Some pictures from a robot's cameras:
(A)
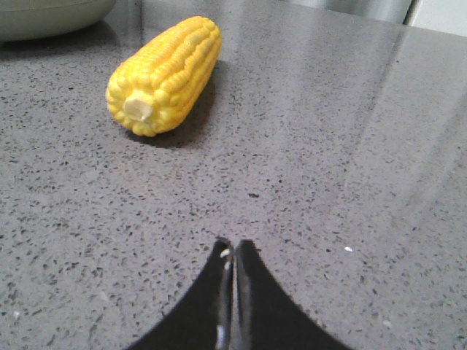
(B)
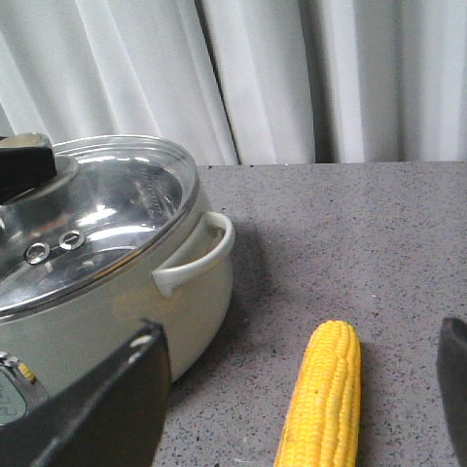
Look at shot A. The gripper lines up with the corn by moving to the left.
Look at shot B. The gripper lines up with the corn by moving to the right.
